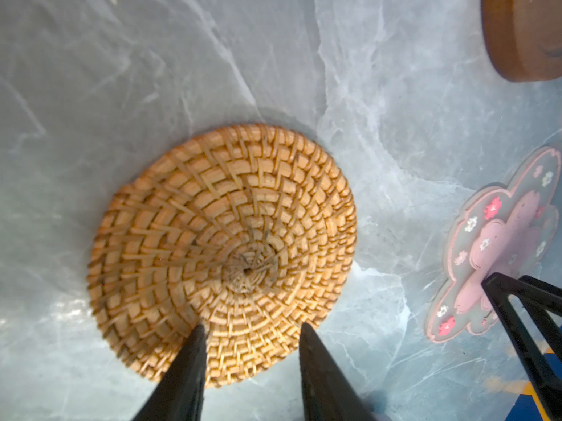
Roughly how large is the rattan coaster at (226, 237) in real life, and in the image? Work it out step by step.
Physical span ≈ 10.3 cm
Edge pixels: (108, 342), (340, 170)
Apparent span = √((340 − 108)² + (342 − 170)²) = 289 px
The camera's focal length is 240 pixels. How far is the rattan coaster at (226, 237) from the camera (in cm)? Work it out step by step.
Distance from the camera = focal length × physical span / apparent span = 240 × 10.3 / 289 = 8.6 cm
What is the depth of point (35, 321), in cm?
7.8
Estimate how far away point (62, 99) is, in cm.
6.5
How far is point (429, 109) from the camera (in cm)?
11.7
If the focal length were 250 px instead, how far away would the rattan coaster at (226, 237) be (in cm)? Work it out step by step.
Distance from the camera = focal length × physical span / apparent span = 250 × 10.3 / 289 = 8.9 cm
